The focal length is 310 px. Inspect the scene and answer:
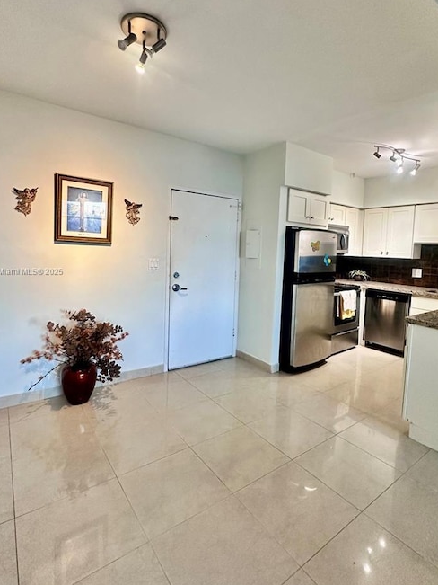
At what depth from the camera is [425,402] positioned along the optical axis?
2.22 m

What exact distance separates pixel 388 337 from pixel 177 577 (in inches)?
150

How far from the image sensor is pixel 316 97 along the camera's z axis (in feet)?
7.08

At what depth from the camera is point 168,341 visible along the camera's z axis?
3484 millimetres

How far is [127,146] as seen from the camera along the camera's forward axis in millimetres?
2917

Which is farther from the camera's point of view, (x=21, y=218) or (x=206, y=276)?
(x=206, y=276)

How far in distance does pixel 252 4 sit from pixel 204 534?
8.27 ft

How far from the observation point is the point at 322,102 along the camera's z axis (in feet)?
7.34

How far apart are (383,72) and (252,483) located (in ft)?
8.62

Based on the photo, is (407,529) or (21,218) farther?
(21,218)

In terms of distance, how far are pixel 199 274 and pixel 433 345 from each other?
2.33 meters

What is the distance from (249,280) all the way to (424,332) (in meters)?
1.97

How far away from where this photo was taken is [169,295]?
3.41 m

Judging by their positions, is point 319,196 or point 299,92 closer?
point 299,92

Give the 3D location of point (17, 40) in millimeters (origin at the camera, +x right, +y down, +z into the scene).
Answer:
(-1170, -1474, 1743)

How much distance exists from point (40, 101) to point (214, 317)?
8.79 ft

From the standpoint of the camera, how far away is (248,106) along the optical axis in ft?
7.79

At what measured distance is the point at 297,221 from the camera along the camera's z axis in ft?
11.2

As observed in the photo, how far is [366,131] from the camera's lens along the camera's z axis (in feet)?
8.97

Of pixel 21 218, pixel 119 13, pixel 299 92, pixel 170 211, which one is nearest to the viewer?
pixel 119 13

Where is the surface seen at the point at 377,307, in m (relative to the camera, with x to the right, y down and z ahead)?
(2.25, 0.20, 4.24)

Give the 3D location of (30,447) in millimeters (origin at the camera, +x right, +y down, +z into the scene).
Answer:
(-1264, 1027, 2209)

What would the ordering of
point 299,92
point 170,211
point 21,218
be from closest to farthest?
point 299,92 → point 21,218 → point 170,211
